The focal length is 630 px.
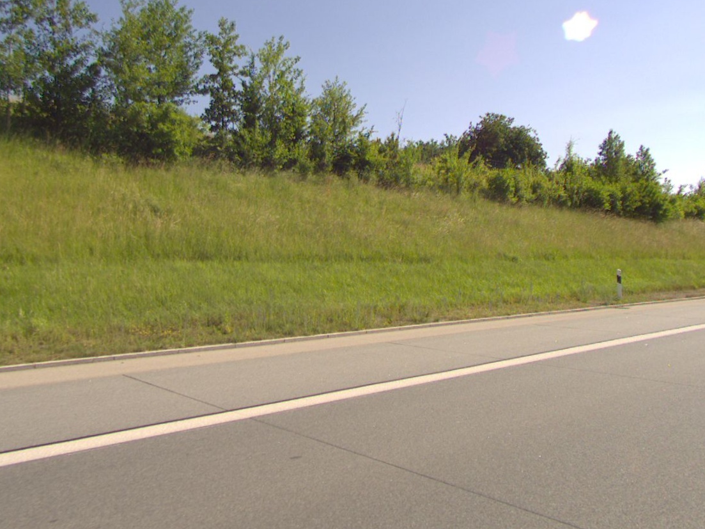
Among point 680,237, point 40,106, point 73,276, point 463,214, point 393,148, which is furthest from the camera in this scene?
point 680,237

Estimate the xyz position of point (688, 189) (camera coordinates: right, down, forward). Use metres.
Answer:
(29.18, -6.39, 58.44)

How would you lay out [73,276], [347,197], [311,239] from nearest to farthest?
[73,276] → [311,239] → [347,197]

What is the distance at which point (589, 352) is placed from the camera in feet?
34.0

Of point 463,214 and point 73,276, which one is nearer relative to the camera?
point 73,276

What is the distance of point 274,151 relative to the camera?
964 inches

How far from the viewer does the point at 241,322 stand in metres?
12.3

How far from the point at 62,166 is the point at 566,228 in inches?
928

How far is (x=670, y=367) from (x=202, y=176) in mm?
14909

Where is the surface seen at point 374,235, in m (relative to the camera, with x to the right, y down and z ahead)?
(0.65, -0.87, 19.97)

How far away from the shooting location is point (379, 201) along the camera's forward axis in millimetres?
24822

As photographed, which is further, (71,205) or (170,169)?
(170,169)

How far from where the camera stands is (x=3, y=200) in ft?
44.8

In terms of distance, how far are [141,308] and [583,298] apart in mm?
15861

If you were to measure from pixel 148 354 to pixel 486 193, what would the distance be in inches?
1053

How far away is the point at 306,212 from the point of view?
2056 centimetres

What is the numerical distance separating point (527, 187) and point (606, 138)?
45.8ft

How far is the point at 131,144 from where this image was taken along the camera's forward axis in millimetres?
19501

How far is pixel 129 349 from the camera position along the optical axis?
9715 millimetres

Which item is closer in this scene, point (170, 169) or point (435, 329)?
point (435, 329)

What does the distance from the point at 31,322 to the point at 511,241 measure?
65.1ft

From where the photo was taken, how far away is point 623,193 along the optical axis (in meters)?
42.2

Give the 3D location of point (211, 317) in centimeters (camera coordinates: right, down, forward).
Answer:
(-277, 100, 1226)
